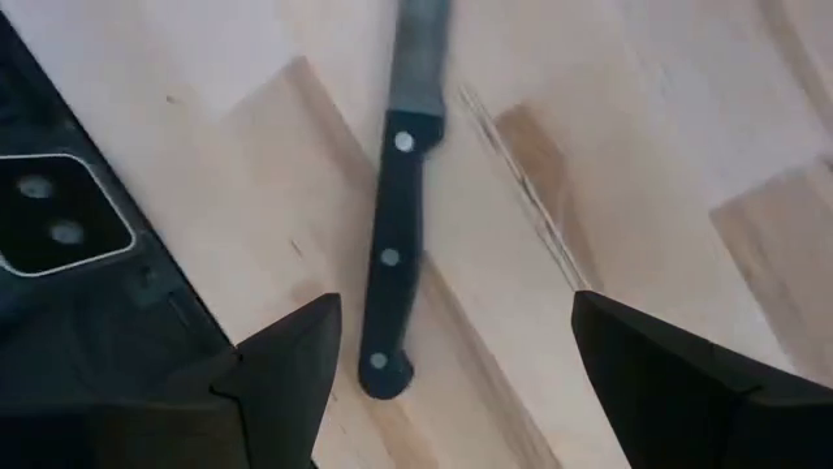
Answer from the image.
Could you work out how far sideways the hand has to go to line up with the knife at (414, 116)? 14 mm to the left.
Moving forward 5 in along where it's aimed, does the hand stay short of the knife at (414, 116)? No.
